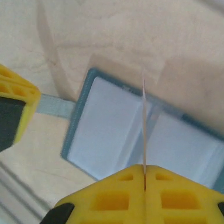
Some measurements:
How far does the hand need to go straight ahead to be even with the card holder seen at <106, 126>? 11.2 centimetres
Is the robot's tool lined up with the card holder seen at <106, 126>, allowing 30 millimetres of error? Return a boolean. false
